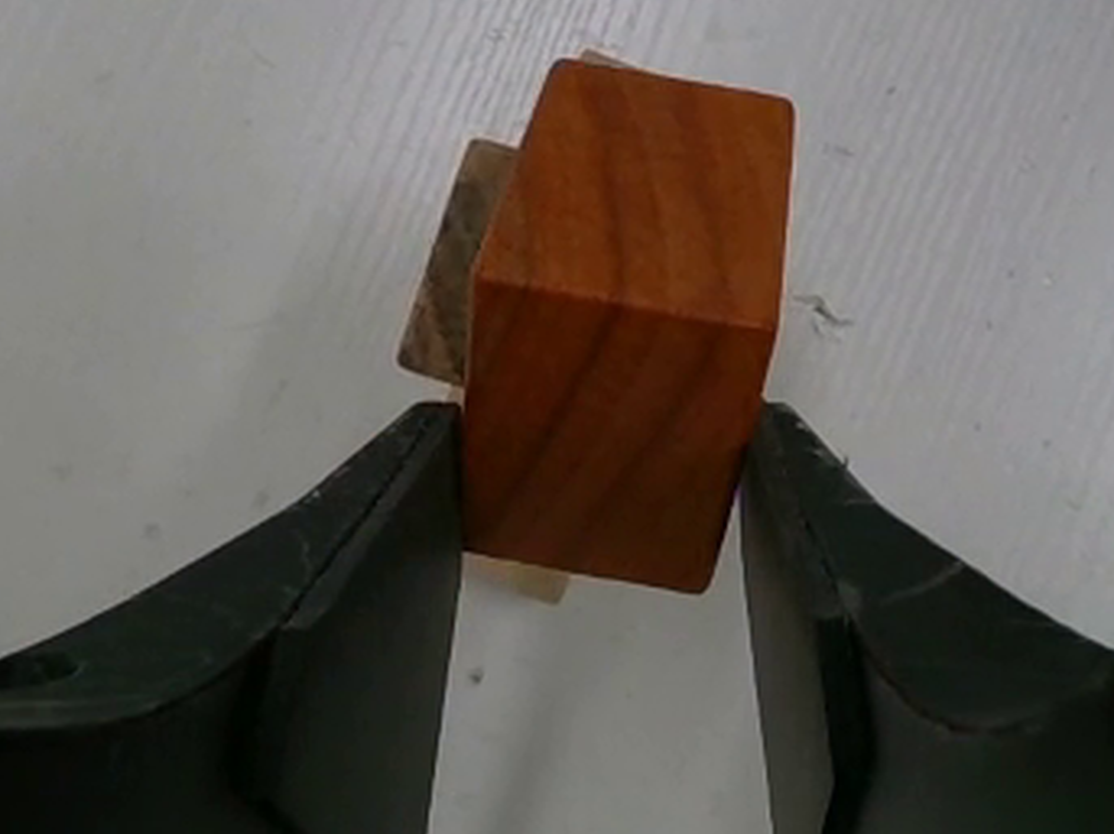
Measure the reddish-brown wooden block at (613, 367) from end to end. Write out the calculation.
Actual size ≈ 5.8 cm
Endpoints: (575, 572), (667, 78)
Size in pixels = √((667 − 575)² + (572 − 78)²) = 502 px
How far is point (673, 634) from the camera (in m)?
0.221
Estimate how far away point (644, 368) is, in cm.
12.6
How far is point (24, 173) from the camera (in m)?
0.228
